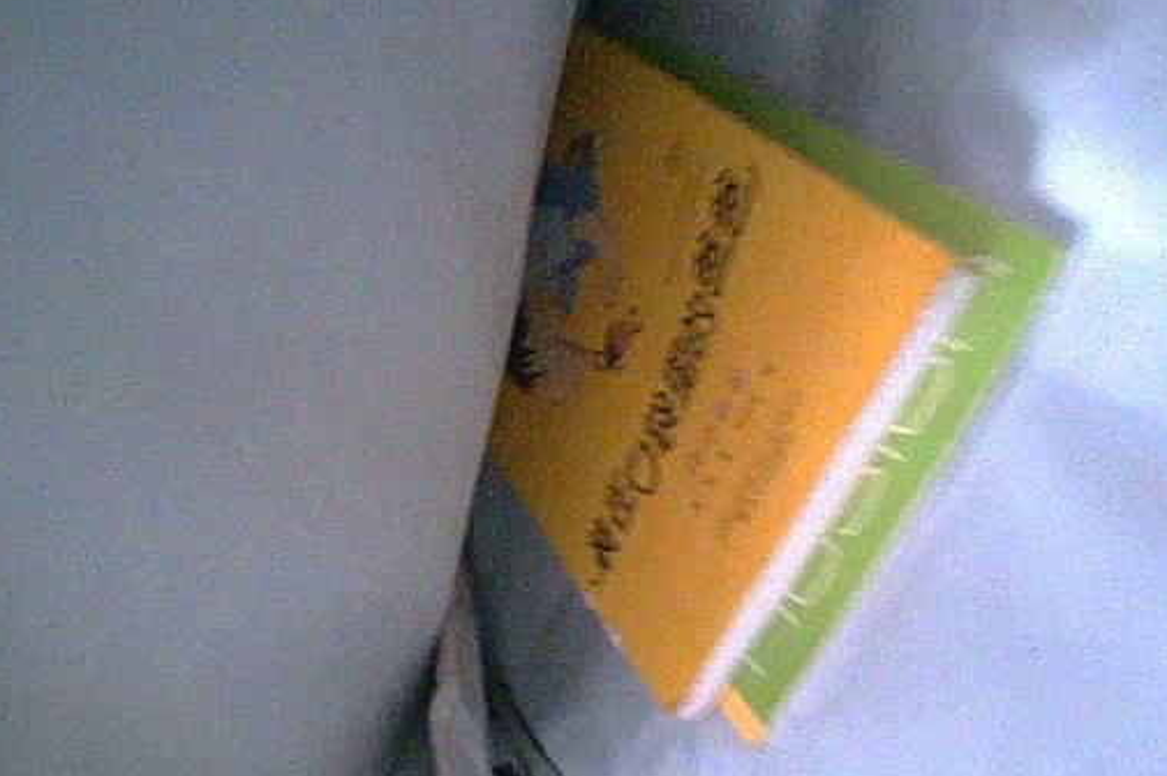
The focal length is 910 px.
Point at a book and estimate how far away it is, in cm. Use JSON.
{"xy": [736, 319], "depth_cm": 23.6}
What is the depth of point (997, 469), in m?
0.194
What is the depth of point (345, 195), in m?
0.175
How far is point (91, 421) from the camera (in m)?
0.155
